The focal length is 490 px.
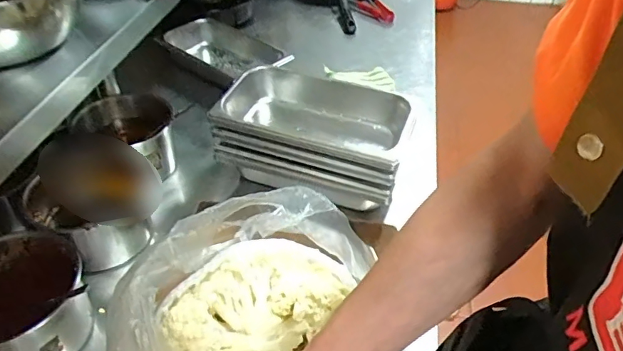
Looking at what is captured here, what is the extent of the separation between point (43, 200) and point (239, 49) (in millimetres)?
642

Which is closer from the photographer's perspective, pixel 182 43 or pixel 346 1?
pixel 182 43

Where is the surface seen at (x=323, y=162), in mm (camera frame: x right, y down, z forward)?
(20, -21, 786)

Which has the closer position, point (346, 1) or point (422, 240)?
point (422, 240)

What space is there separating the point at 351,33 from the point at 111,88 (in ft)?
2.44

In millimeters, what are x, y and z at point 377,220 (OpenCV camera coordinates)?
(114, 79, 851)

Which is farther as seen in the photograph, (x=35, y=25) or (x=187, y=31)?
(x=187, y=31)

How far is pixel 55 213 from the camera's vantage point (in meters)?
0.80

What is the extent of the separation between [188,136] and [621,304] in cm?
89.6

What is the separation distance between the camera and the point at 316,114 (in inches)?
35.92

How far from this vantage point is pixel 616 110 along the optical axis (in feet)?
0.62

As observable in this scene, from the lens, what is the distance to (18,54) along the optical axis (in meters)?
0.62

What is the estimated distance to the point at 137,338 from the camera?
414 mm

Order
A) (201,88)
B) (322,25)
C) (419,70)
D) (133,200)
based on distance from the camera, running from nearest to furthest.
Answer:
(133,200) → (201,88) → (419,70) → (322,25)

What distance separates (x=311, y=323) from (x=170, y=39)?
3.148 feet

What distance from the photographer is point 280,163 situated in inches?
32.51

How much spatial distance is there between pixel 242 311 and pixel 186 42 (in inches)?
36.49

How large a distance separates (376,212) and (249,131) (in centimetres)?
25.7

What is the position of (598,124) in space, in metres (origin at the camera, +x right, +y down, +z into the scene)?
(0.116, -0.021, 0.198)

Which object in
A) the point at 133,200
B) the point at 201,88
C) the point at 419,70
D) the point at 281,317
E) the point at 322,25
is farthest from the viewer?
the point at 322,25

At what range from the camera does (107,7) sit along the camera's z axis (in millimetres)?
840

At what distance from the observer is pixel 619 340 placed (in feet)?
0.74

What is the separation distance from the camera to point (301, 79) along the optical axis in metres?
0.95
